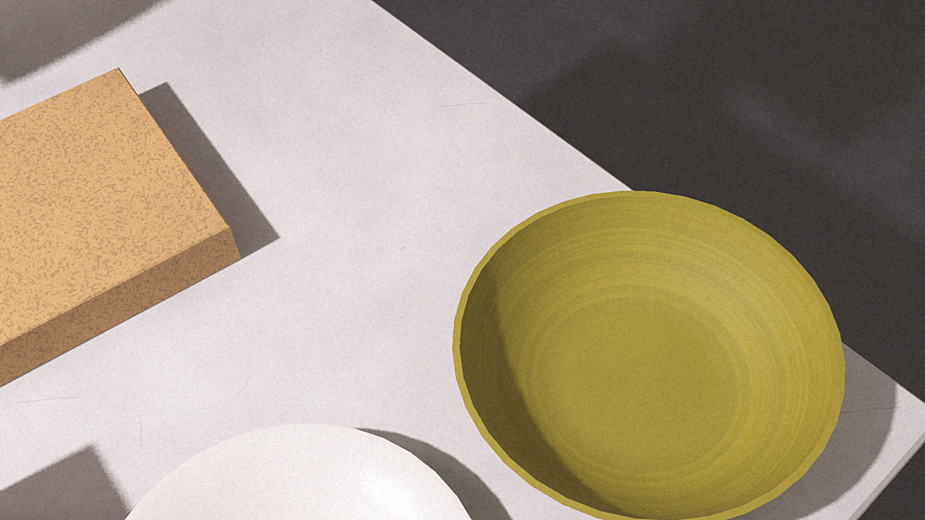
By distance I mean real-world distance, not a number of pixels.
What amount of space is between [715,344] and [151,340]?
0.814ft

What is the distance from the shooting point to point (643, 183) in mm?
1546

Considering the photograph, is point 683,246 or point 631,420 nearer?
point 631,420

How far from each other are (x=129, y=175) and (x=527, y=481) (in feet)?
0.79

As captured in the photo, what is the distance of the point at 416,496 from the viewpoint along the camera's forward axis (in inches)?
15.55

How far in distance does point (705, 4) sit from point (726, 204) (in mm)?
439

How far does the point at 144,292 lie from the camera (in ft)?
1.50

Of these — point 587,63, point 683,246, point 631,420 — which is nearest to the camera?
point 631,420

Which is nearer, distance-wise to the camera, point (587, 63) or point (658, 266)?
point (658, 266)

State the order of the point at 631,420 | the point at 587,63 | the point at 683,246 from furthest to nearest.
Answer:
the point at 587,63, the point at 683,246, the point at 631,420

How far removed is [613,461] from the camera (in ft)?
1.36

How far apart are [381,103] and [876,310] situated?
42.18 inches

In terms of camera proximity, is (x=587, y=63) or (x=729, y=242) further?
(x=587, y=63)

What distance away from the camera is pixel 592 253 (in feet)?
1.50

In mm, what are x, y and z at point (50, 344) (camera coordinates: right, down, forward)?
(-178, 37, 446)

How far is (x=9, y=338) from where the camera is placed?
430mm

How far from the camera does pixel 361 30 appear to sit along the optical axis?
0.57 m

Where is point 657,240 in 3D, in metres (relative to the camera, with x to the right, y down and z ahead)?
(0.087, -0.009, 0.457)

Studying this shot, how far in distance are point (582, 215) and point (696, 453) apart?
11.3 centimetres

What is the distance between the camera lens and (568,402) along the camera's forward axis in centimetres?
43.0

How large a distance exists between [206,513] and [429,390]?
4.08 inches

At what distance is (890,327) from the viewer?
139.0cm

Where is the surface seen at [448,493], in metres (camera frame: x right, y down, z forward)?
(-0.005, 0.089, 0.390)
